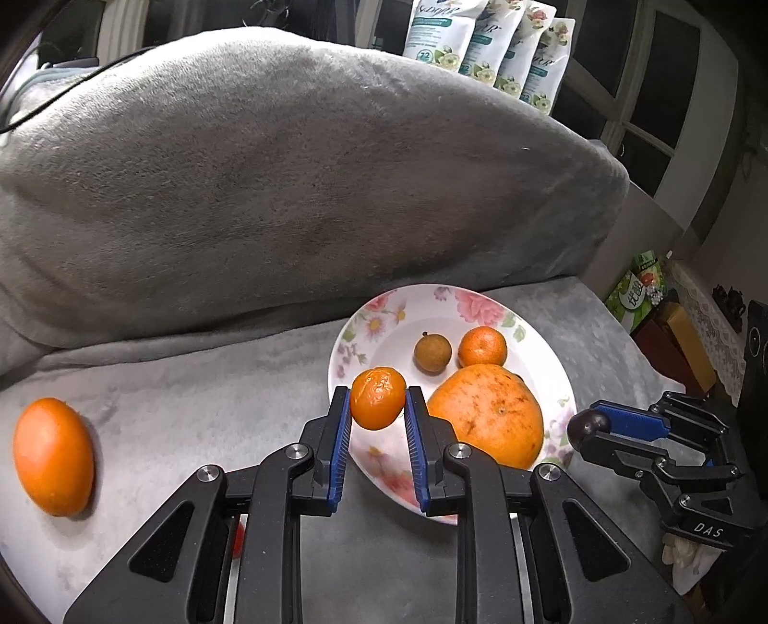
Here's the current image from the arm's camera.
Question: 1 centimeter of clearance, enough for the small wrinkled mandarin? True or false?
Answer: False.

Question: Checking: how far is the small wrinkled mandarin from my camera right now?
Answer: Relative to the camera, the small wrinkled mandarin sits at a depth of 11 centimeters.

